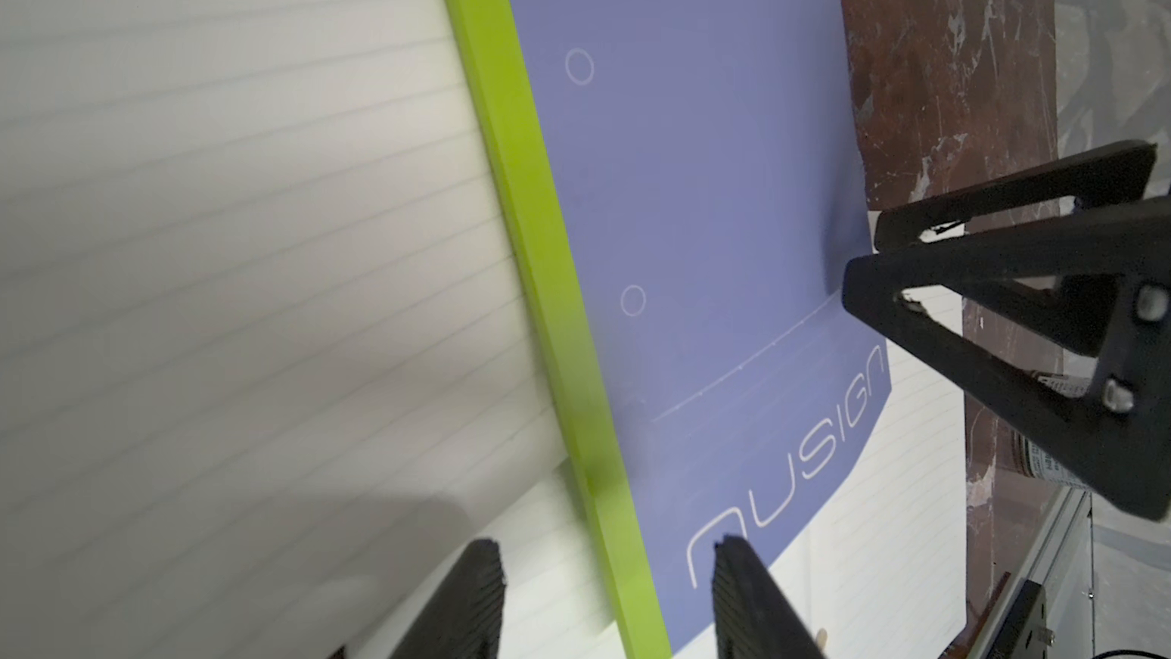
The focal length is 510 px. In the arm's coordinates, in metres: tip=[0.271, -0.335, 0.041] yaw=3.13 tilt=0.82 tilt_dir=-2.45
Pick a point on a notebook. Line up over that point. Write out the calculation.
Notebook: pixel (871, 570)
Going straight down, the gripper lands at: (539, 518)
Gap right in the image ≈ 0.163 m
Gap up in the image ≈ -0.064 m
Image right, in the arm's axes = (cos(yaw), sin(yaw)) = (cos(3.13), sin(3.13)) = (-1.000, 0.012)
Image up, in the arm's axes = (-sin(yaw), cos(yaw)) = (-0.012, -1.000)
Move = gap right × image right + gap up × image up = 0.163 × (-1.000, 0.012) + (-0.064) × (-0.012, -1.000) = (-0.162, 0.066) m
Goal = tip + move = (0.271, -0.335) + (-0.162, 0.066) = (0.109, -0.269) m
Distance to move = √((-0.162)² + 0.066²) = 0.175 m
Lined up to begin with (within 0.02 m)? 0.175 ≥ 0.02, so no
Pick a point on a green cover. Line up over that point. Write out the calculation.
Green cover: pixel (518, 132)
Going straight down, the gripper lands at: (539, 518)
Gap right in the image ≈ -0.012 m
Gap up in the image ≈ 0.078 m
Image right, in the arm's axes = (cos(yaw), sin(yaw)) = (cos(3.13), sin(3.13)) = (-1.000, 0.012)
Image up, in the arm's axes = (-sin(yaw), cos(yaw)) = (-0.012, -1.000)
Move = gap right × image right + gap up × image up = -0.012 × (-1.000, 0.012) + 0.078 × (-0.012, -1.000) = (0.011, -0.078) m
Goal = tip + move = (0.271, -0.335) + (0.011, -0.078) = (0.282, -0.413) m
Distance to move = √(0.011² + (-0.078)²) = 0.079 m
Lined up to begin with (within 0.02 m)? 0.079 ≥ 0.02, so no
